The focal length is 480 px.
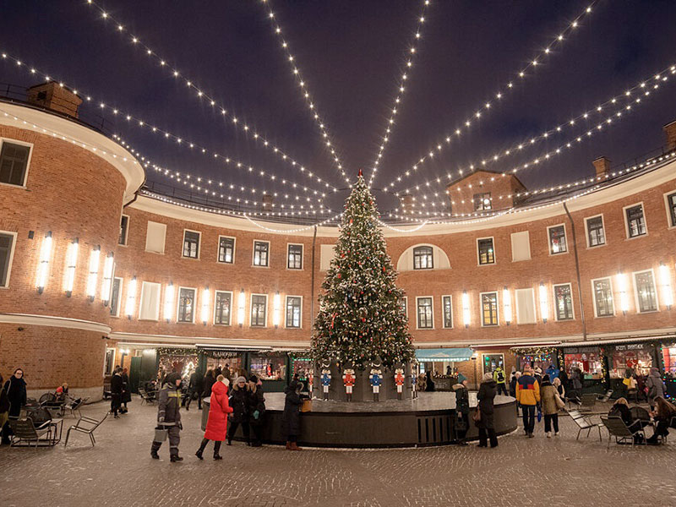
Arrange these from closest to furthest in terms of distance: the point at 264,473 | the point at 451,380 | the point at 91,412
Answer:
the point at 264,473 → the point at 91,412 → the point at 451,380

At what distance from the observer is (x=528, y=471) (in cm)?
731

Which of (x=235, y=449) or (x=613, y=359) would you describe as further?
(x=613, y=359)

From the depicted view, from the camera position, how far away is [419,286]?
27.1 meters

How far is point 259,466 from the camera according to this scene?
7970 millimetres

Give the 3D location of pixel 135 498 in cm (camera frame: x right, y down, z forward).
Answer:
(-249, 303, 601)

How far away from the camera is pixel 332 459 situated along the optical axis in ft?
27.9

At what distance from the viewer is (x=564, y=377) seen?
19496 mm

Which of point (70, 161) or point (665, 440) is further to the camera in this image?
point (70, 161)

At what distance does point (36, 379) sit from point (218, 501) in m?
12.3

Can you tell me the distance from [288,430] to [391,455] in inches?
81.5

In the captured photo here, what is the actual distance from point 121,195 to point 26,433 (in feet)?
42.6

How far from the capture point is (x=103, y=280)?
61.4 feet

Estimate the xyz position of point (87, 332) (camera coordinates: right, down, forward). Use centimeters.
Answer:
(-890, 281, 1735)

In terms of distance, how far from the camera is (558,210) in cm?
2420

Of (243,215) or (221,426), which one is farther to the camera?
(243,215)

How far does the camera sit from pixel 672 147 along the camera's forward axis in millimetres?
21621

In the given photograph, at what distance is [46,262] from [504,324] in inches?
807

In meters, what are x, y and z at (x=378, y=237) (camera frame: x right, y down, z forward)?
(1.22, -0.49, 14.40)

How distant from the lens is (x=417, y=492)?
20.6 ft

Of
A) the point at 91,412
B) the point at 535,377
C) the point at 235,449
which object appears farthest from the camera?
the point at 91,412

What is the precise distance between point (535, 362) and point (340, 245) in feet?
45.7

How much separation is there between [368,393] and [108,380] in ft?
45.1
